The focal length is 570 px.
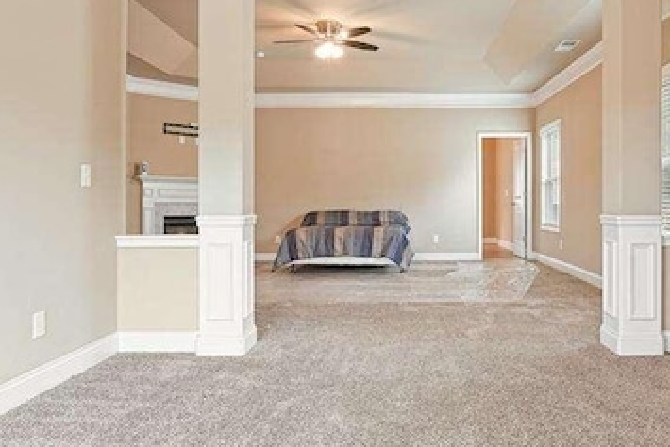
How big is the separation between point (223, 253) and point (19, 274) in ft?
3.41

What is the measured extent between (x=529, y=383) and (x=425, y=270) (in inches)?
190

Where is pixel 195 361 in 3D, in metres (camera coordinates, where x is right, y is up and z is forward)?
(-0.78, -0.79, 3.48)

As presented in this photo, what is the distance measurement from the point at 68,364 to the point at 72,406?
1.56ft

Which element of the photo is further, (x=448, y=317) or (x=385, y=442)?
(x=448, y=317)

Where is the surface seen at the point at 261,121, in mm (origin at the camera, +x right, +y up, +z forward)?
(-1087, 1584, 8987)

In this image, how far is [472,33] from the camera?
5509 mm

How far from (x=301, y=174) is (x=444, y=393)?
6.56 metres

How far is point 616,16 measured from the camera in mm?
3271

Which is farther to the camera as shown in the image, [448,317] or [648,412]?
[448,317]

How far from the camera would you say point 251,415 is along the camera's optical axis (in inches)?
102

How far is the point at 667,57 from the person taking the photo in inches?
165

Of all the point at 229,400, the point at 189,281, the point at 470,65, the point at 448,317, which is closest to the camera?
the point at 229,400

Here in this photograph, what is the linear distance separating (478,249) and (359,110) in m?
2.86

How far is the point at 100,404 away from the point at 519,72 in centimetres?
601

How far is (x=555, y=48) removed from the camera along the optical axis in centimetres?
577

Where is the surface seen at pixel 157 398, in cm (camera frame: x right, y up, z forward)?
(-81, -81, 286)

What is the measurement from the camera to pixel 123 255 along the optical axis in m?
3.75

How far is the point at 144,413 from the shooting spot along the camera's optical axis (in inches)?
105

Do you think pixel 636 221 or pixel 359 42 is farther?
pixel 359 42

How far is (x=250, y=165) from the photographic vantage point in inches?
148

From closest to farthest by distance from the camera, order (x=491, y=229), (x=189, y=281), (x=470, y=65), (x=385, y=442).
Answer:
(x=385, y=442), (x=189, y=281), (x=470, y=65), (x=491, y=229)

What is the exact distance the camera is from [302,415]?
2.55 m
